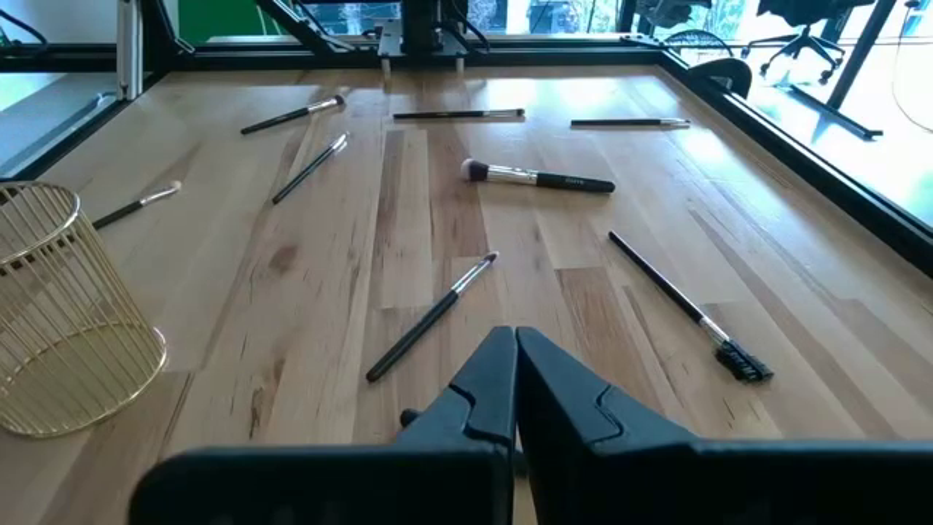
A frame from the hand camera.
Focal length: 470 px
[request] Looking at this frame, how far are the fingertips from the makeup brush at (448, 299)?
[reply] ~20.7 cm.
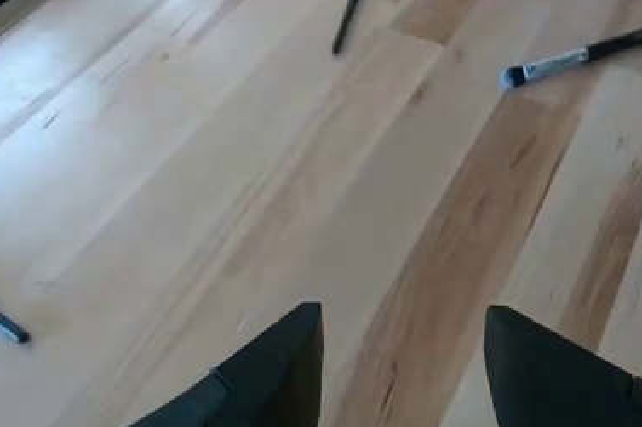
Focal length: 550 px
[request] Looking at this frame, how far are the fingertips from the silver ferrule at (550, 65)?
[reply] ~25.2 cm.
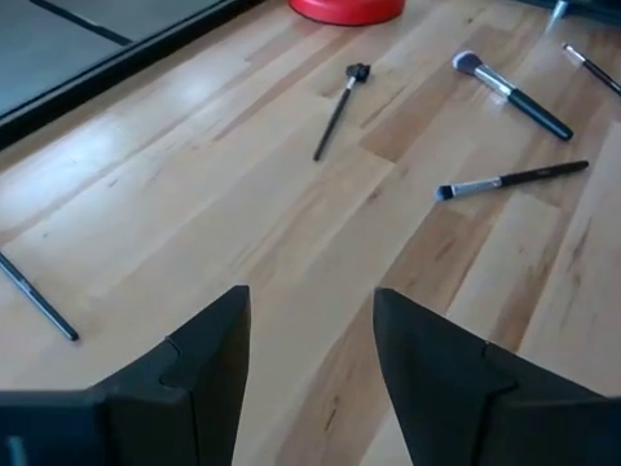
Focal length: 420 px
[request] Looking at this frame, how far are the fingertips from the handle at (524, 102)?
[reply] ~37.5 cm.
